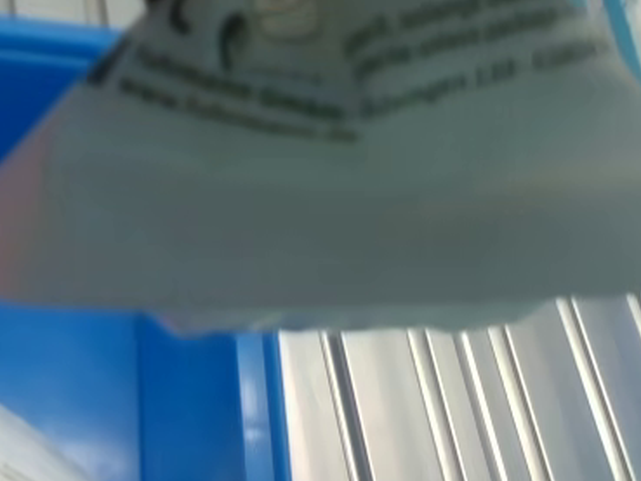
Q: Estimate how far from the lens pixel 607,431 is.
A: 477 millimetres.
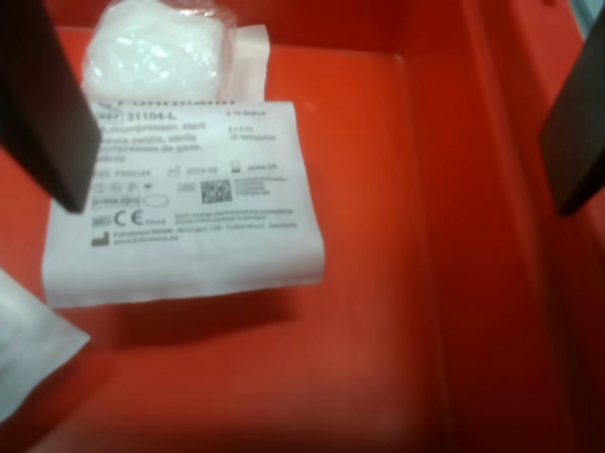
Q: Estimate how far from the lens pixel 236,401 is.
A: 158 millimetres.
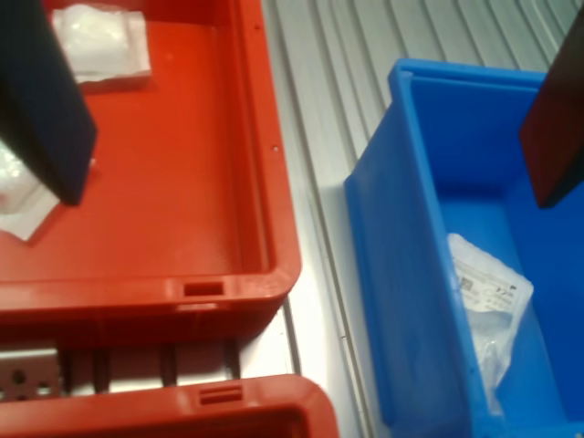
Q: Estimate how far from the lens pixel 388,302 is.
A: 367 millimetres.
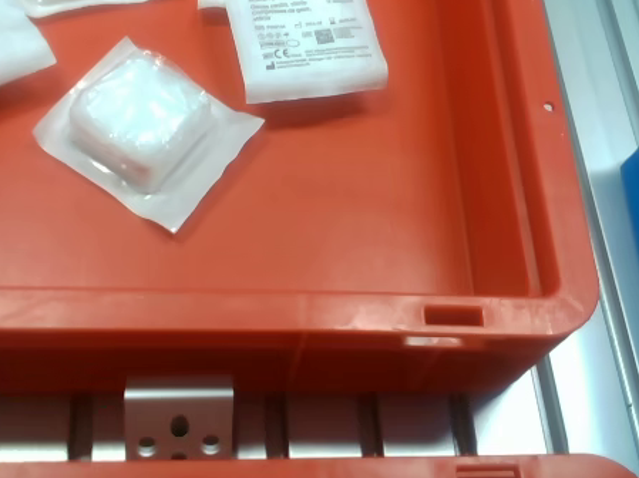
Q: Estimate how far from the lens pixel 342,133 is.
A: 430 millimetres.
